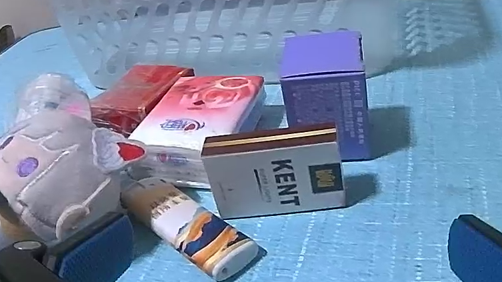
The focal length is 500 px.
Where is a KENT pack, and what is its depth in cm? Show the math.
Position in the image: (279, 182)
Endpoints: (208, 180), (341, 164)
Apparent span = sqrt((341 - 208)^2 + (180 - 164)^2) = 134 px
True span: about 5.5 cm
Depth = focal length * true span / apparent span = 500 * 5.5 / 134 = 20.5 cm
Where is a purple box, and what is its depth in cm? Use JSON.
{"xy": [325, 89], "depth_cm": 21.5}
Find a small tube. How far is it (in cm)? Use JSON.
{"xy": [192, 232], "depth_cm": 19.4}
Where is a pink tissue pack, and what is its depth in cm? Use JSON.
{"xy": [199, 115], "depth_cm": 24.1}
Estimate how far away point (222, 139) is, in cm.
20.5
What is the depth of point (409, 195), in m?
0.211
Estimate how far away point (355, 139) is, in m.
0.229
